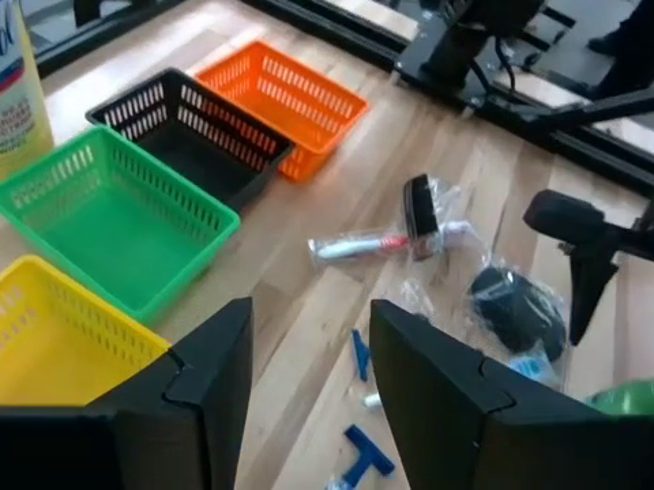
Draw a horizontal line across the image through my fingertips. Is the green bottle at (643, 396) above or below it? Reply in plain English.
The green bottle at (643, 396) appears below the fingertips in the image.
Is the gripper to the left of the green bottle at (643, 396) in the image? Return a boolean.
True
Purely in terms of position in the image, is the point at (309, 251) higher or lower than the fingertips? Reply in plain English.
The point at (309, 251) is higher in the image.
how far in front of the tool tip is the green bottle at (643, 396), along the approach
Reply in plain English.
The forward offset of the green bottle at (643, 396) from the gripper's fingertips along the tool axis is 14.2 cm.
